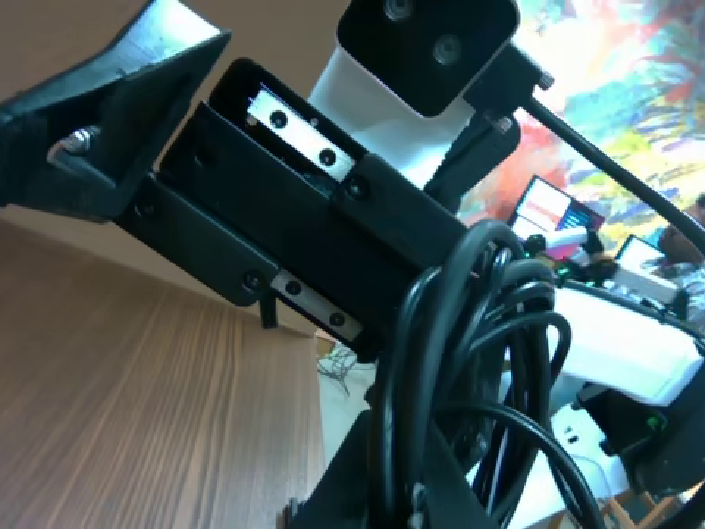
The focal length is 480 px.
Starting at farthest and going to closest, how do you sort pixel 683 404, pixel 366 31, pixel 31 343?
pixel 31 343 > pixel 683 404 > pixel 366 31

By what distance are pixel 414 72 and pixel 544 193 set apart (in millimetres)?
2599

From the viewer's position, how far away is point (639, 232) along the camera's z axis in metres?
2.734

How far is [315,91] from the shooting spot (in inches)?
6.68

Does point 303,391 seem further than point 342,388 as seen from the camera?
No

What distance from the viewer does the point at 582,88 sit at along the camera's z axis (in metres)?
2.390

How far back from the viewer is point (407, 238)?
0.524 feet

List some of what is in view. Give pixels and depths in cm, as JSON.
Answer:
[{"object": "wood-grain worktop", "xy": [103, 412], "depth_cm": 57.8}, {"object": "monitor", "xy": [554, 206], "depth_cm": 253.5}]

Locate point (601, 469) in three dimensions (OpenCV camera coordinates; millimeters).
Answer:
(187, 154, 338)

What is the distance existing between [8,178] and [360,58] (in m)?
0.096

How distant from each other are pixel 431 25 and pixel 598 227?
2875 mm

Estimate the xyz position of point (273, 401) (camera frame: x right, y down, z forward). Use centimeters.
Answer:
(-11.7, 20.8, 73.2)

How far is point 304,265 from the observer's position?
0.169 metres

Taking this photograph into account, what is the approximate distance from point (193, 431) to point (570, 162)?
98.72 inches

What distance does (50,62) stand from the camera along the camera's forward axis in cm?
71.7

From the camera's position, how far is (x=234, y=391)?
710mm

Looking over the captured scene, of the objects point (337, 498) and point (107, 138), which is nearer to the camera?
point (337, 498)

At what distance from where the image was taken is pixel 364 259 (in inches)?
6.66
